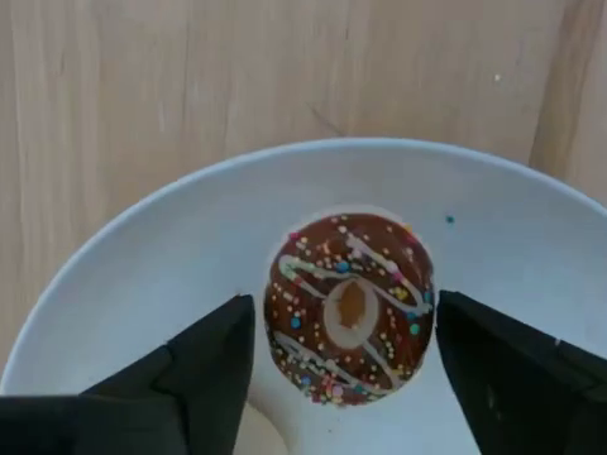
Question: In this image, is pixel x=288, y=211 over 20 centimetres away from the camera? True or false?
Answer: False.

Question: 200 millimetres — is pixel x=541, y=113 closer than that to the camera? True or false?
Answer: True.

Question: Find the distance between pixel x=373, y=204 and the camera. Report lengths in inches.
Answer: 3.9 inches.

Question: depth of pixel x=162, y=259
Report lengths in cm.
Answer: 10.7 centimetres.

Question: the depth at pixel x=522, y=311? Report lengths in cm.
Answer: 10.8 centimetres.

